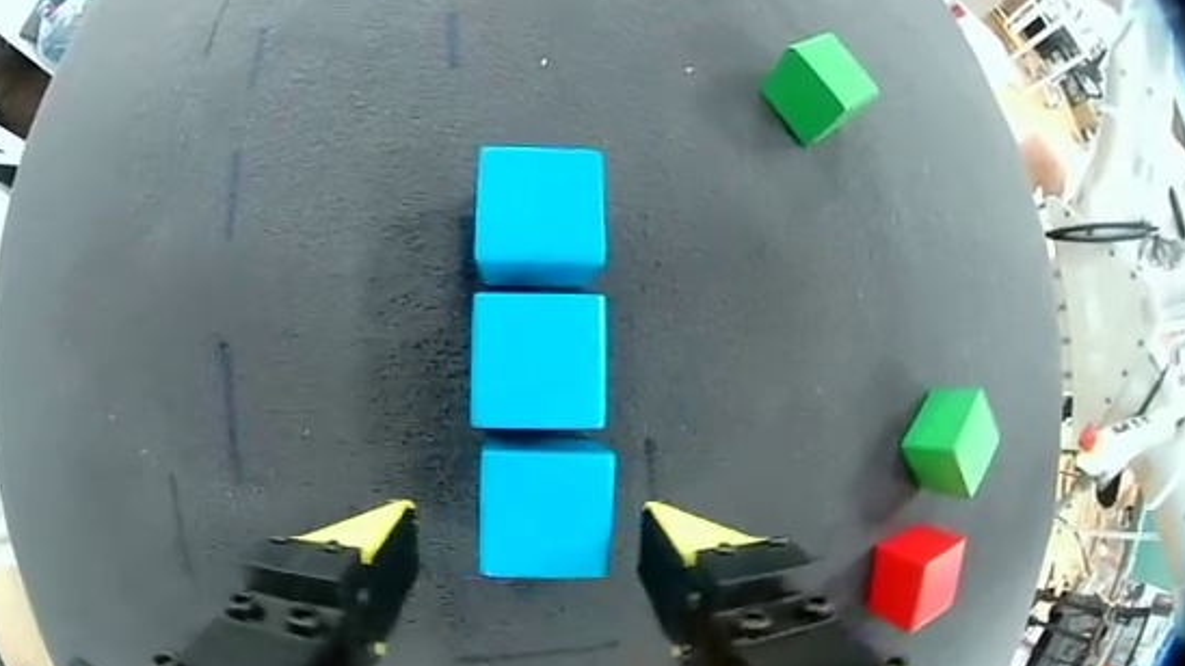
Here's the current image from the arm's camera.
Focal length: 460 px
Input: Would a 5 cm slot accommodate the end blue cube widthwise? (yes/no)
Output: yes
Input: What distance is the end blue cube from the camera at, in cm?
Output: That's 9.5 cm.
